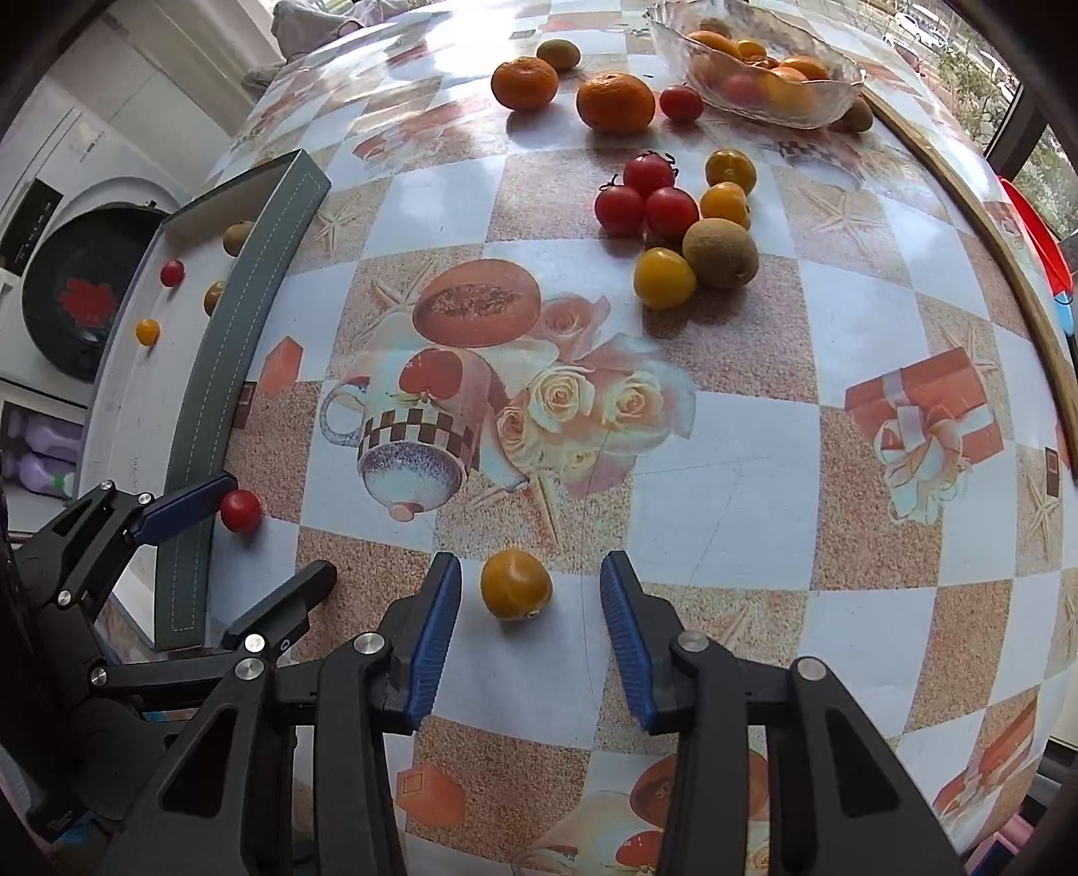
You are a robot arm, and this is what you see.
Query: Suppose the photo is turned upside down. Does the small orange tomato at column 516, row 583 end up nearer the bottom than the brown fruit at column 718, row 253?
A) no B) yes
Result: A) no
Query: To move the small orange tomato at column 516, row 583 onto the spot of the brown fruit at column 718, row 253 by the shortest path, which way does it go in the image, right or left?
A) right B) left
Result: A) right
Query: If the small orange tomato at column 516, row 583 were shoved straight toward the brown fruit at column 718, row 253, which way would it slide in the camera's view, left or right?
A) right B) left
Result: A) right
